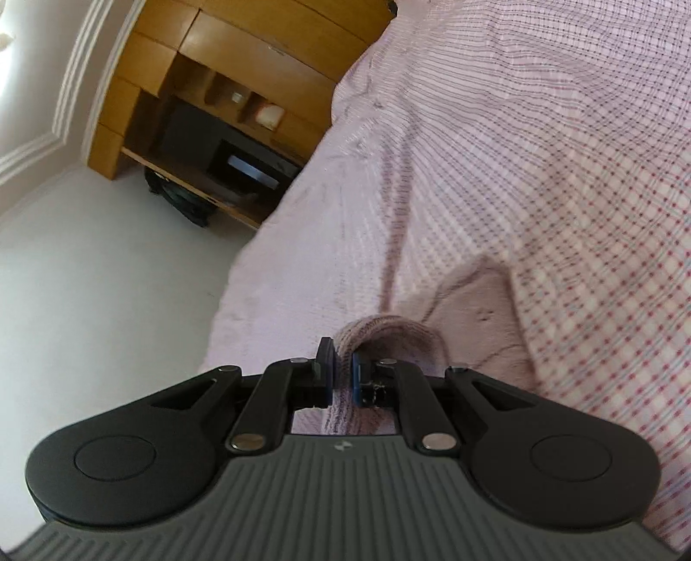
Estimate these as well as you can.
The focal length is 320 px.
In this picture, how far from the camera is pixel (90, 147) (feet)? Depth: 8.2 feet.
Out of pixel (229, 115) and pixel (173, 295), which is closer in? Pixel (173, 295) is closer.
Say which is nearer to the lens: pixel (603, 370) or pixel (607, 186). That's pixel (603, 370).
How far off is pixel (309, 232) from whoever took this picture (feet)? 2.1 feet or so.
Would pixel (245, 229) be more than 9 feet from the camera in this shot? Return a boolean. True
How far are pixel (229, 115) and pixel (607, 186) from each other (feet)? approx 11.5 feet
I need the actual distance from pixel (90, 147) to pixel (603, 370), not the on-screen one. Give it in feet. Around 13.3 feet, point to point.
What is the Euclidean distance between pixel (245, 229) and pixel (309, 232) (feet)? That's roughly 10.7 feet.
